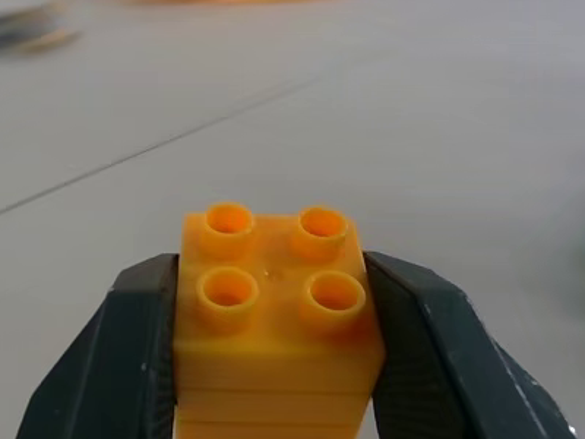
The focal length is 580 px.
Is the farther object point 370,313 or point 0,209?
point 0,209

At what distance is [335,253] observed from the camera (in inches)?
3.74

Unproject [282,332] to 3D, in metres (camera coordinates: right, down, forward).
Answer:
(-0.001, 0.017, 0.083)

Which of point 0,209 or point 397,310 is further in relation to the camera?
point 0,209

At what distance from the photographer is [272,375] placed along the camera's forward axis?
3.28 inches

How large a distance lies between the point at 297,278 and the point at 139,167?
0.215m

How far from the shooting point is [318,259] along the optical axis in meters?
0.095

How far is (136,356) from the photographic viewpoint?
64 mm

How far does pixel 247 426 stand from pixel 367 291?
0.030m

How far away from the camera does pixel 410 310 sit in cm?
7.6

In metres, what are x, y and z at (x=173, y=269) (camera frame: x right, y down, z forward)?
(-0.019, 0.008, 0.090)

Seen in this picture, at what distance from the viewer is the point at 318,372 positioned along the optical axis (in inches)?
3.28

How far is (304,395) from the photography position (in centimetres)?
8.7

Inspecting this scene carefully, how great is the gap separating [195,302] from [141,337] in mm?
19

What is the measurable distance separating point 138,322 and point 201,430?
32mm

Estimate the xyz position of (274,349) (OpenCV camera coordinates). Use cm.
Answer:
(-0.3, 1.9, 8.1)

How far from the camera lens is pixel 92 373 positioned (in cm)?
6.2

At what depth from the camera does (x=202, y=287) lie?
8.2 cm

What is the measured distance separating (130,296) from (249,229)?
2.5 cm

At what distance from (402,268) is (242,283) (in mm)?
25
